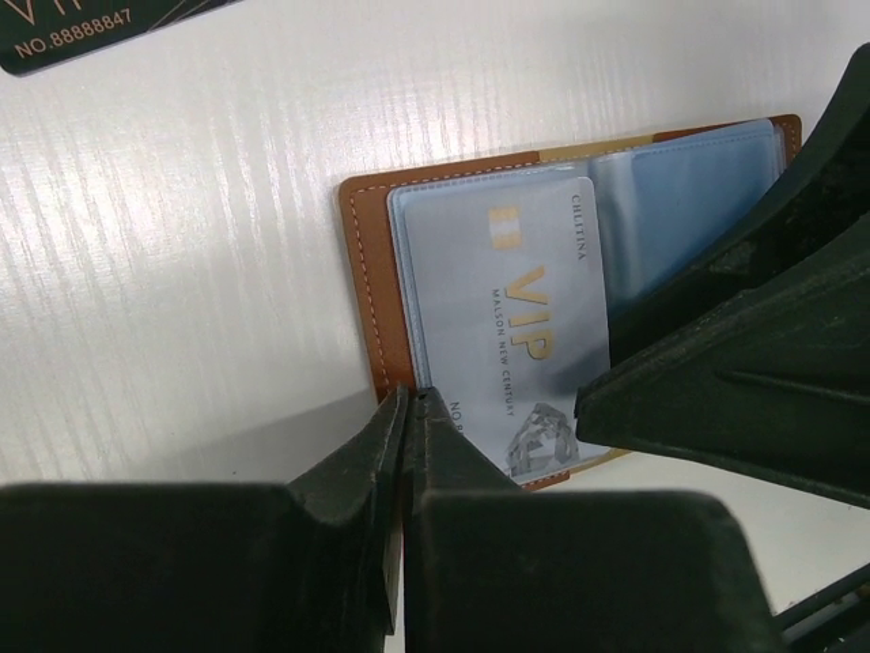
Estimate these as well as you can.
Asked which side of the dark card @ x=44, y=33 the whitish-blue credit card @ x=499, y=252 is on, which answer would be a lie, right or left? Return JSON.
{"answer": "left"}
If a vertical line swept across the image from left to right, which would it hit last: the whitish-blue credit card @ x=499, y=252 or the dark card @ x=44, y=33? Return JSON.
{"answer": "the whitish-blue credit card"}
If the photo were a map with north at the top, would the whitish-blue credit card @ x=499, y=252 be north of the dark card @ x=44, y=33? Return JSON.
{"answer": "no"}
